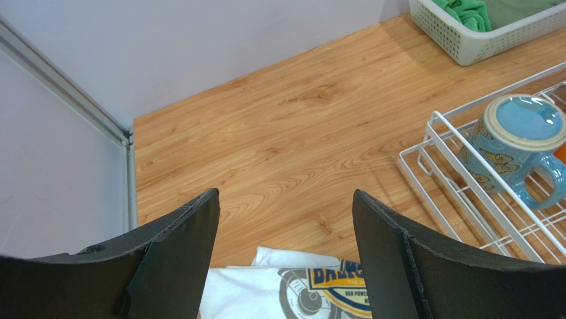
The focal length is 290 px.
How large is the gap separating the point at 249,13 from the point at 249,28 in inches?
1.22

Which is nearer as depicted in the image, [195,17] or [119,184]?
[195,17]

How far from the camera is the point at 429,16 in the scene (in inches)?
22.52

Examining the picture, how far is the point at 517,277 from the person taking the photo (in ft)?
0.143

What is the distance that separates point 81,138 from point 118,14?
25.2 cm

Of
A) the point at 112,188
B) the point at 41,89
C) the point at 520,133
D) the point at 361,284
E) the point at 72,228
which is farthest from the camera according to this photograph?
the point at 112,188

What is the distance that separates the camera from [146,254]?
0.237 ft

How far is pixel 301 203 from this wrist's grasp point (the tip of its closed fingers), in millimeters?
355

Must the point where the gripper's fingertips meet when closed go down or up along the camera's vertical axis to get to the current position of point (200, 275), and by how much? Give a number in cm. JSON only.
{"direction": "down", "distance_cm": 2.7}

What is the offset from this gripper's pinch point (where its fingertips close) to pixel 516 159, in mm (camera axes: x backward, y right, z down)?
(-177, 264, -22)

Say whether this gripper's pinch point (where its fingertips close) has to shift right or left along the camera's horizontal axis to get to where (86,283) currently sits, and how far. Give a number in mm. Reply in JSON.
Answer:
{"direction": "left", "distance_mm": 36}

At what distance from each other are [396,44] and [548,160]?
1.409ft

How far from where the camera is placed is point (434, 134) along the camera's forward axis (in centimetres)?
39.4

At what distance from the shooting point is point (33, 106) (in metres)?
0.482

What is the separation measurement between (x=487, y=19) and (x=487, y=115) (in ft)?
1.161

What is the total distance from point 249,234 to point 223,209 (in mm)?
71

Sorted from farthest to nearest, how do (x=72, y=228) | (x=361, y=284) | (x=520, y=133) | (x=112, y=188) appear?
(x=112, y=188)
(x=72, y=228)
(x=361, y=284)
(x=520, y=133)

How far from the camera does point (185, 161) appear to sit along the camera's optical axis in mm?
595

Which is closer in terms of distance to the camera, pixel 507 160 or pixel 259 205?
pixel 507 160

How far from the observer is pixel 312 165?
20.97 inches

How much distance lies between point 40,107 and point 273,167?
0.422 m

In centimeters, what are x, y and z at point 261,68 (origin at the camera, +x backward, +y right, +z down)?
(-69.3, -6.1, -22.7)

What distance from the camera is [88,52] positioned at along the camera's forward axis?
539 mm

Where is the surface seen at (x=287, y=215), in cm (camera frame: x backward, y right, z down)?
(-49.2, 0.1, 9.1)

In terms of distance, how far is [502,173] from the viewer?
0.355 m

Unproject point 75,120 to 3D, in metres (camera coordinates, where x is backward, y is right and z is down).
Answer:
(-0.574, -0.427, -0.085)
